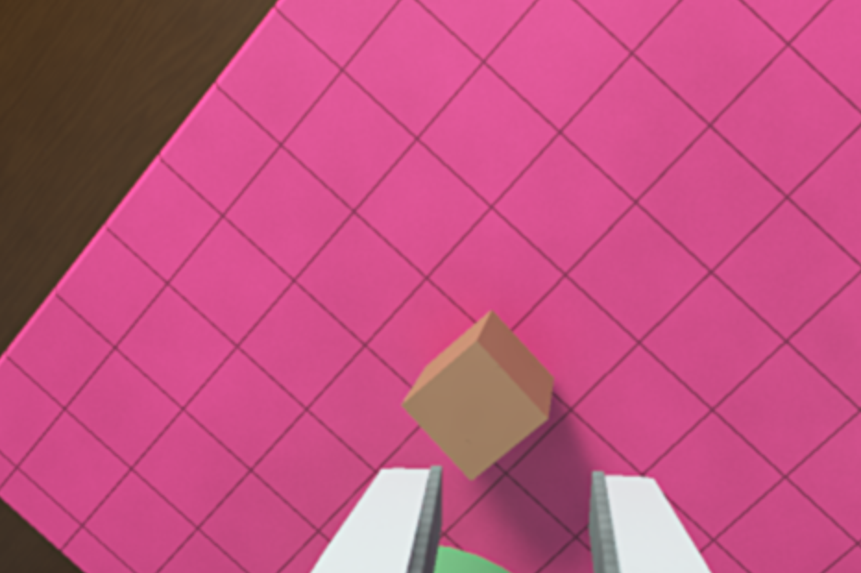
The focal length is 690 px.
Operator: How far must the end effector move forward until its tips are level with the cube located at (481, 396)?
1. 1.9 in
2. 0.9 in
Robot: 1. 1.9 in
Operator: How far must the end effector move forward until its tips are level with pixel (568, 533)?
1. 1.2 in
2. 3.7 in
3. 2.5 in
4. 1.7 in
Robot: 3. 2.5 in
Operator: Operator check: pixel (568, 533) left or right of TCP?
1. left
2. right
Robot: 2. right
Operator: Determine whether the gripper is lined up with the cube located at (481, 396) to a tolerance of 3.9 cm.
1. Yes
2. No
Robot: 1. Yes
